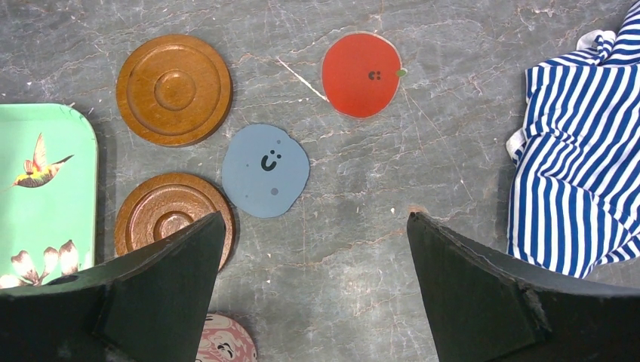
Quick one: is the red coaster at (361,74) under 5 centimeters wide?
Options: Yes | No
-> No
depth of the blue-grey coaster at (266,169)
Options: 62 centimeters | 122 centimeters | 31 centimeters | 16 centimeters
-> 31 centimeters
